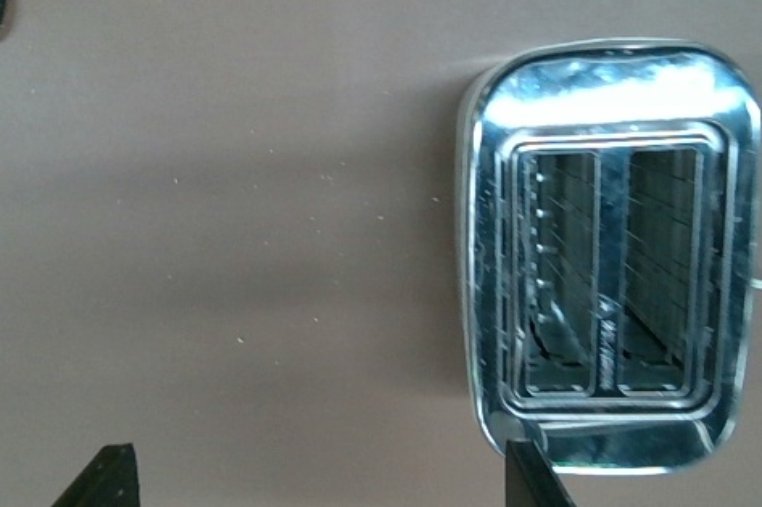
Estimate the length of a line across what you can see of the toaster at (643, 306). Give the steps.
True span: about 24.9 cm
Endpoints: (506, 65), (721, 442)
Span in pixels = sqrt((721 - 506)^2 + (442 - 65)^2) = 434 px
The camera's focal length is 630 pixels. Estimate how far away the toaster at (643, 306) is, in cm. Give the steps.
Distance from the camera = focal length * true span / span in pixels = 630 * 24.9 / 434 = 36.1 cm
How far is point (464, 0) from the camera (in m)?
0.491
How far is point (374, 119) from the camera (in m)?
0.517
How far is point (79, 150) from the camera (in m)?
0.550
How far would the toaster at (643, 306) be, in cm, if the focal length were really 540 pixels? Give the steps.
Distance from the camera = focal length * true span / span in pixels = 540 * 24.9 / 434 = 31.0 cm
